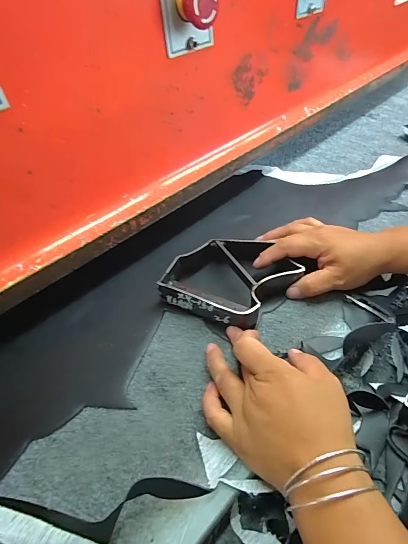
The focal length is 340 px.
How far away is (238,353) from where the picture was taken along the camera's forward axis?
27.8cm

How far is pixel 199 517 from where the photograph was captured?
24.8 centimetres

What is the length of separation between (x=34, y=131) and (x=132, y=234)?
133 millimetres

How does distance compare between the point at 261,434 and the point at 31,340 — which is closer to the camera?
the point at 261,434

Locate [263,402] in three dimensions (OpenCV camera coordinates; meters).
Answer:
(0.048, 0.100, 0.251)

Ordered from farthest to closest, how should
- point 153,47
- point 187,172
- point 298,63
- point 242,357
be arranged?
point 298,63 > point 187,172 > point 153,47 > point 242,357

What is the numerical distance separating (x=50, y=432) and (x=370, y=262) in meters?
0.34

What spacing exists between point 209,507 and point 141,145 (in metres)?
0.34

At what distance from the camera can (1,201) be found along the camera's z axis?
1.004ft

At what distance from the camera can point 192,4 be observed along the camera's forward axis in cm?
30.4

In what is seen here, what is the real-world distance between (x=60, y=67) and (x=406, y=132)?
0.57 m

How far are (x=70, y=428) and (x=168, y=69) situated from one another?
13.68 inches

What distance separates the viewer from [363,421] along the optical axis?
0.30m

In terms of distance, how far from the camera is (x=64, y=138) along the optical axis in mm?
313

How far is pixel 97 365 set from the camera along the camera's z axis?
0.33 meters

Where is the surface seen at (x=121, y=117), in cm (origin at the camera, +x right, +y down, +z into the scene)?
(-7.6, -15.0, 34.2)

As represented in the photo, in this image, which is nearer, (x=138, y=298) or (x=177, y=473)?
(x=177, y=473)

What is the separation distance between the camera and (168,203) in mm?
405

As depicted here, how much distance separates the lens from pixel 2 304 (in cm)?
32.4

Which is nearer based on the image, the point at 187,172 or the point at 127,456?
the point at 127,456

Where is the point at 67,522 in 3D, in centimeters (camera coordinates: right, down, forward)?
(-9.0, 17.1, 23.9)

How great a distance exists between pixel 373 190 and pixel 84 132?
410mm

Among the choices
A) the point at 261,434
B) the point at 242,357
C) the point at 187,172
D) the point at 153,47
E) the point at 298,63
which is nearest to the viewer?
the point at 261,434
